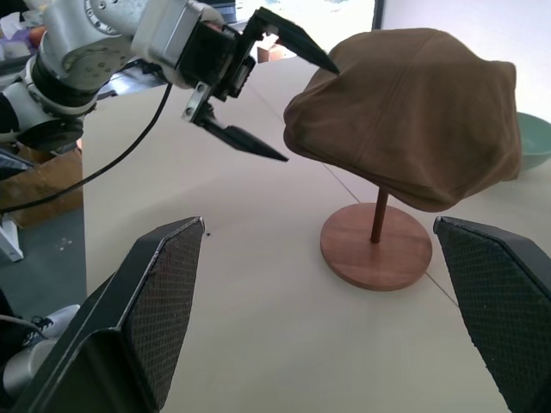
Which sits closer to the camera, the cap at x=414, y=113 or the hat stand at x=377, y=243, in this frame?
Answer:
The cap.
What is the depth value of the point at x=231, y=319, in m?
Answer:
Roughly 0.360m.
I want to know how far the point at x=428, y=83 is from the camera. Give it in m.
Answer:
Roughly 0.261m.
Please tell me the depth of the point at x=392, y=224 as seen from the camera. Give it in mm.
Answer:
Roughly 433mm.
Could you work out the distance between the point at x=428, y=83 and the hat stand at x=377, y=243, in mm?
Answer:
Roughly 207mm.
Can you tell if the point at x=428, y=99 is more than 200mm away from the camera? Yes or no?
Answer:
Yes.
